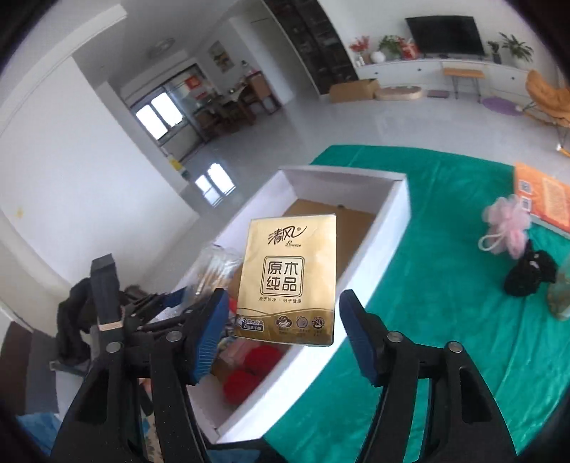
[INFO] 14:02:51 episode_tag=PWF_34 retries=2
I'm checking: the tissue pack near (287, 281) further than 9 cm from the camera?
yep
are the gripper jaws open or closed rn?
The jaws are open, spread apart on either side of a package.
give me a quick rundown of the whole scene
Wrist view in a bright indoor room, with a gold pack with Chinese writing between the black gripper fingers. Behind it is an open white box with red items inside, and a second black arm is reaching in from the left. A few small items sit off to the right, and there's a screen on a white cabinet at the back.
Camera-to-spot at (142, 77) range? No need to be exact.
313 cm
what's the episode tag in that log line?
PWF_34
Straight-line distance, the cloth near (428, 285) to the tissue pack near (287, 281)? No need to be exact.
28 cm
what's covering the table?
A green cloth
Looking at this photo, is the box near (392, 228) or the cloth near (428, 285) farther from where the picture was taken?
the box
